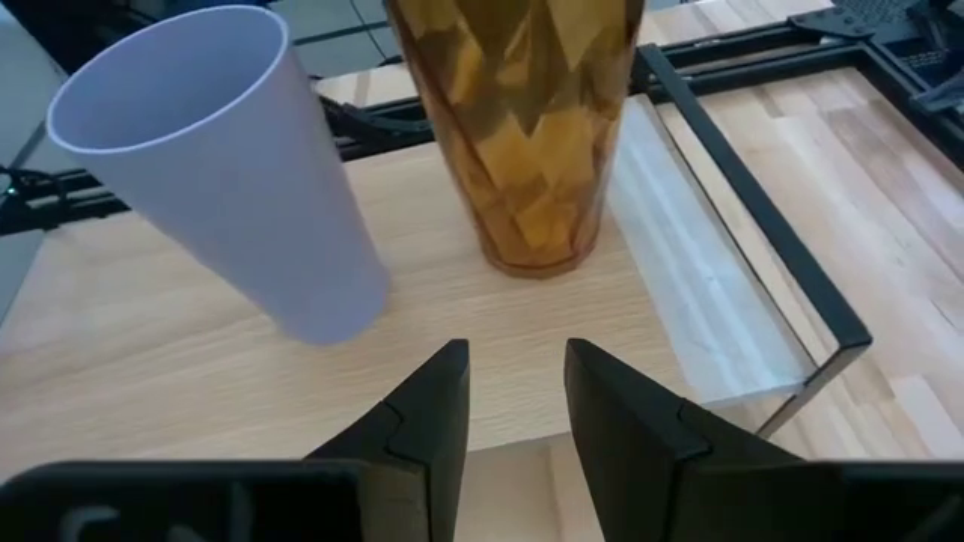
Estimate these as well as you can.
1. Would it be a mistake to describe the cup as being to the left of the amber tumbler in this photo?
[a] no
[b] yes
a
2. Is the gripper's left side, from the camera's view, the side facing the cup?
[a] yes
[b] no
a
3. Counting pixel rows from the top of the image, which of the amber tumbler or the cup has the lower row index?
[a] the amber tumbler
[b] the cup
a
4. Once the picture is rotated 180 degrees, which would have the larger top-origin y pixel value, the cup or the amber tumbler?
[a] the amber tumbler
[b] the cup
a
